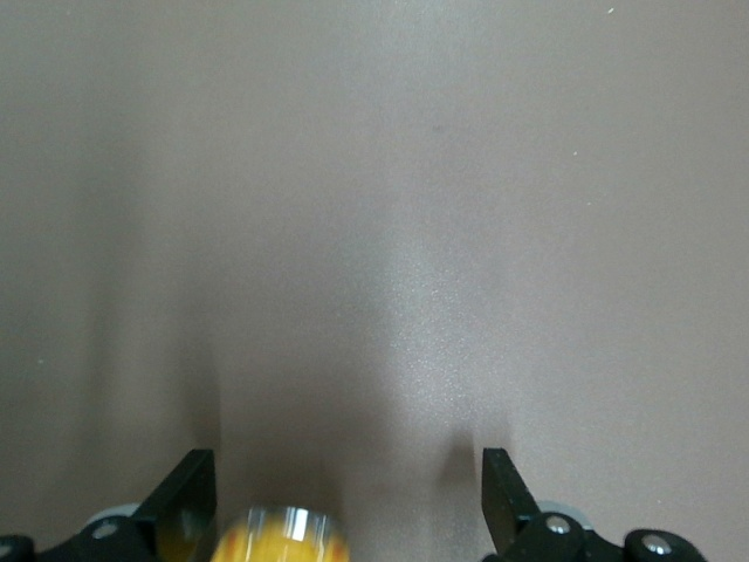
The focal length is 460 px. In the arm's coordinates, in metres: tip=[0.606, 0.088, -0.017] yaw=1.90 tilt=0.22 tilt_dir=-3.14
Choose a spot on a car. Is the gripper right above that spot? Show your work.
Car: pixel (281, 536)
Where the gripper would land: (349, 457)
Error right in the picture ≈ -0.021 m
Error up in the picture ≈ -0.016 m
Picture right, in the arm's axes = (cos(yaw), sin(yaw)) = (cos(1.90), sin(1.90)) = (-0.323, 0.946)
Picture up, in the arm's axes = (-sin(yaw), cos(yaw)) = (-0.946, -0.323)
Move = error right * picture right + error up * picture up = -0.021 * (-0.323, 0.946) + (-0.016) * (-0.946, -0.323) = (0.022, -0.015) m
Goal = tip + move = (0.606, 0.088) + (0.022, -0.015) = (0.628, 0.073) m
Distance to move = sqrt(0.022^2 + (-0.015)^2) = 0.027 m
Lined up (within 0.02 m)? 0.027 >= 0.02, so no
